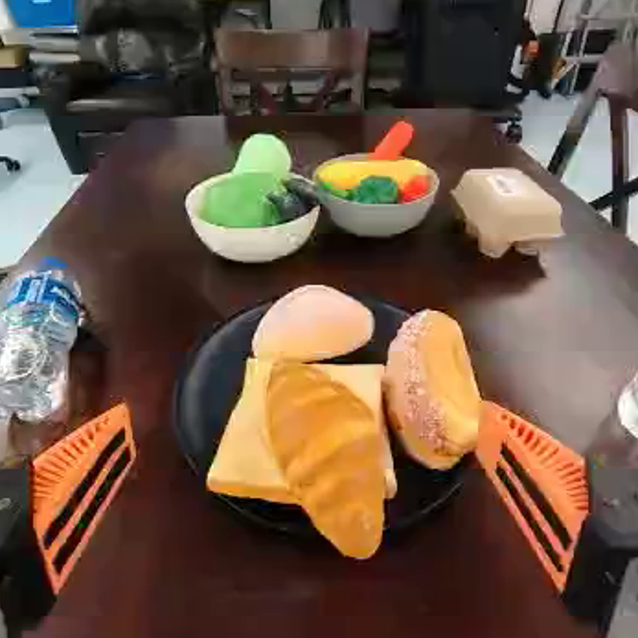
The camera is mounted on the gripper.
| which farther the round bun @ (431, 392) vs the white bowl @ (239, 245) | the white bowl |
